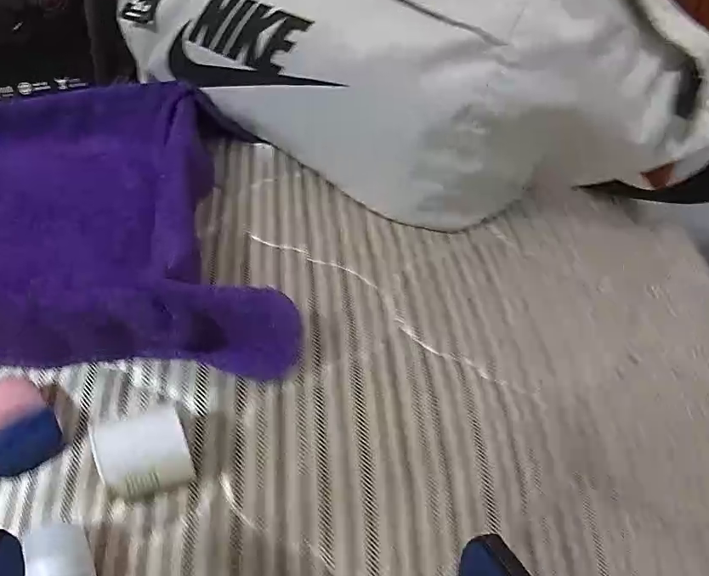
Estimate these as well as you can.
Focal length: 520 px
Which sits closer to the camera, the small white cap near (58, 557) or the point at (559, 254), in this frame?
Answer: The small white cap near (58, 557) is nearer.
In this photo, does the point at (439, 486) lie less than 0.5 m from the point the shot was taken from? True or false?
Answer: True
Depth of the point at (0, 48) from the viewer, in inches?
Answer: 13.0 in, roughly.
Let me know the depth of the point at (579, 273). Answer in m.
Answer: Approximately 0.300 m.
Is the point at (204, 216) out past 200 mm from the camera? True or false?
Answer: True
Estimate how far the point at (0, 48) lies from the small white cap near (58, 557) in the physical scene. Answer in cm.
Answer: roughly 40.5 cm
